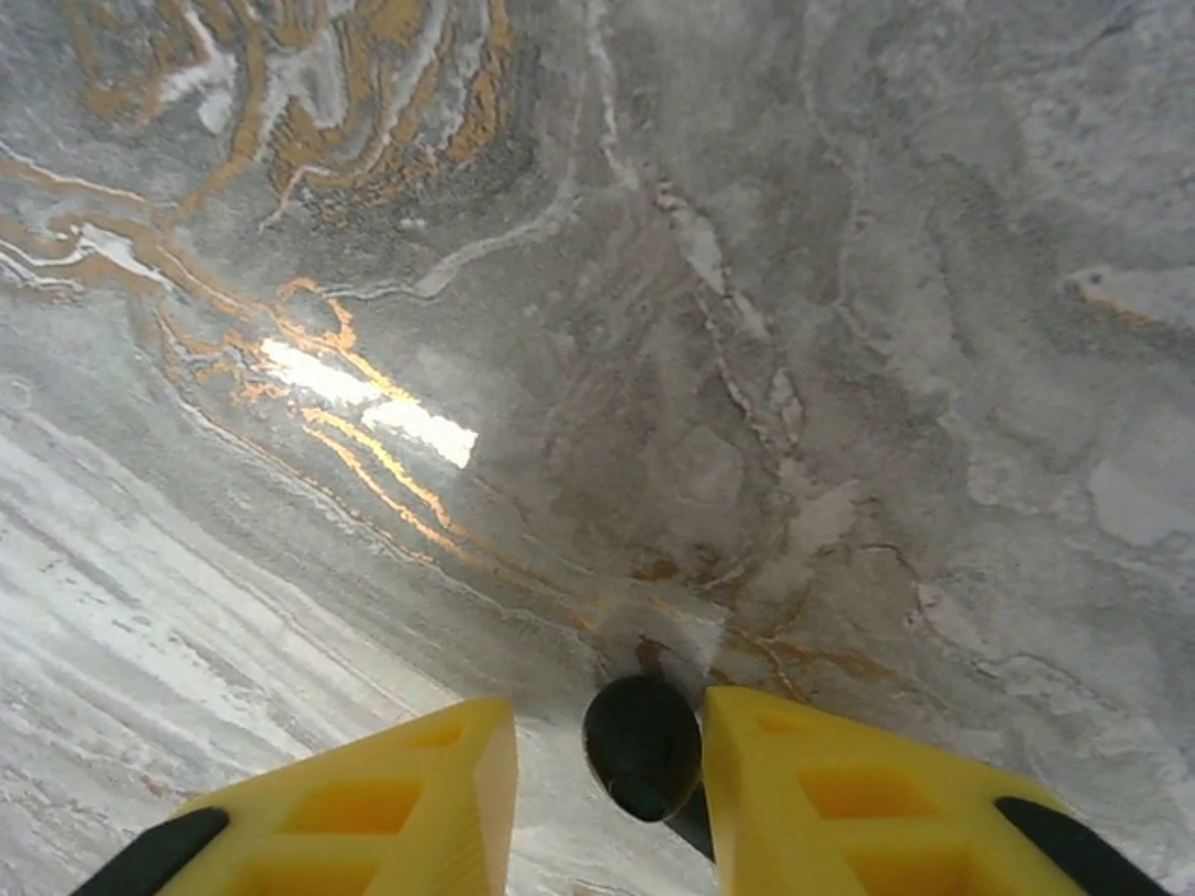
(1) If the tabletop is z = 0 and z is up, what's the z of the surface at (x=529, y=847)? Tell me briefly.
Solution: It's 0.0 in up.
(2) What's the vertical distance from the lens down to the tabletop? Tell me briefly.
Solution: It's 2.9 in up.
